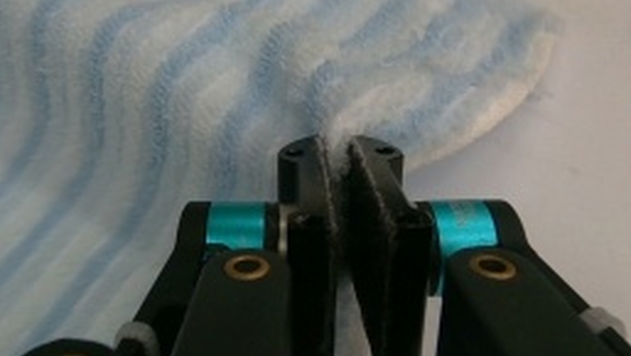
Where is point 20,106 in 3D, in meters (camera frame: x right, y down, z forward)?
(-0.074, -0.018, 0.128)

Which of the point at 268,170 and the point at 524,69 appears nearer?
the point at 268,170

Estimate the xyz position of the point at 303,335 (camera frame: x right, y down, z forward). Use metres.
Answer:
(-0.002, 0.023, 0.080)

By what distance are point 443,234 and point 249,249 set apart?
0.030 metres

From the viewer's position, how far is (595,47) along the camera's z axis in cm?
16.8

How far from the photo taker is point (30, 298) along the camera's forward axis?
12.1cm

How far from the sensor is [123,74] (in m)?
0.111

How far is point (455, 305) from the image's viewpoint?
70mm

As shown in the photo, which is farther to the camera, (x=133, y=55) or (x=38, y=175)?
(x=38, y=175)

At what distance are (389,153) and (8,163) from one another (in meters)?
0.103

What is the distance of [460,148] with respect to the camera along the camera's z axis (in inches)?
5.45

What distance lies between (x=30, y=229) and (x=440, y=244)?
102 mm

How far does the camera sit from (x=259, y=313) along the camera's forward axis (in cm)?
6.0

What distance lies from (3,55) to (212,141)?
0.062 meters

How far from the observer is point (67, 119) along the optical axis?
119 millimetres

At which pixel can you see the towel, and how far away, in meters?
[423, 116], 0.130 meters

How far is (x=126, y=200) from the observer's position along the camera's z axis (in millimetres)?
122

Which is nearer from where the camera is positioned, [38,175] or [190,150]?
[190,150]
